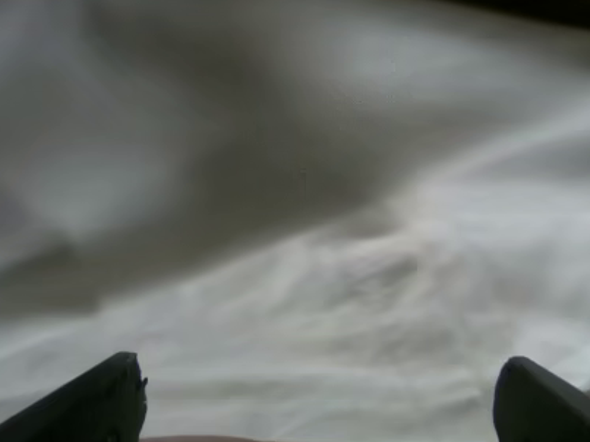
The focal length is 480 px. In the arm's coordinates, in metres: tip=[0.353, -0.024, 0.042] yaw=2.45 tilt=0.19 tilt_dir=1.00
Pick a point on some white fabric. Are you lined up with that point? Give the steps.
White fabric: pixel (328, 189)
Going straight down, the gripper lands at: (316, 227)
Gap right in the image ≈ 0.004 m
Gap up in the image ≈ 0.012 m
Image right, in the arm's axes = (cos(yaw), sin(yaw)) = (cos(2.45), sin(2.45)) = (-0.770, 0.638)
Image up, in the arm's axes = (-sin(yaw), cos(yaw)) = (-0.638, -0.770)
Move = gap right * image right + gap up * image up = 0.004 * (-0.770, 0.638) + 0.012 * (-0.638, -0.770) = (-0.011, -0.007) m
New position = tip + move = (0.353, -0.024) + (-0.011, -0.007) = (0.342, -0.031) m
Distance to move = sqrt((-0.011)^2 + (-0.007)^2) = 0.013 m
Lined up (within 0.02 m)? 0.013 < 0.02, so yes
